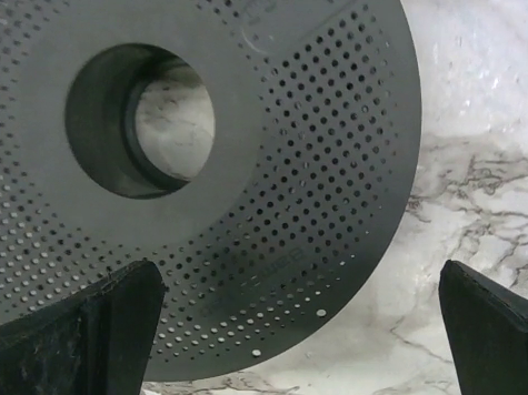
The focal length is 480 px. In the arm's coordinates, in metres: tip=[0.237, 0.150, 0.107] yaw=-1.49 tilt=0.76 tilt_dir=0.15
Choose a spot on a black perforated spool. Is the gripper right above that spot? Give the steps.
Black perforated spool: at (278, 14)
Going straight down, the gripper lands at: (305, 256)
Offset right in the picture ≈ -0.007 m
Offset up in the picture ≈ 0.083 m
Picture right, in the arm's axes = (cos(yaw), sin(yaw)) = (cos(-1.49), sin(-1.49)) = (0.081, -0.997)
Picture up, in the arm's axes = (-sin(yaw), cos(yaw)) = (0.997, 0.081)
Move = offset right · picture right + offset up · picture up = -0.007 · (0.081, -0.997) + 0.083 · (0.997, 0.081) = (0.082, 0.014) m
Goal = tip + move = (0.237, 0.150) + (0.082, 0.014) = (0.319, 0.164) m
Length of the move = √(0.082² + 0.014²) = 0.083 m
Lined up (within 0.02 m)? 0.083 ≥ 0.02, so no
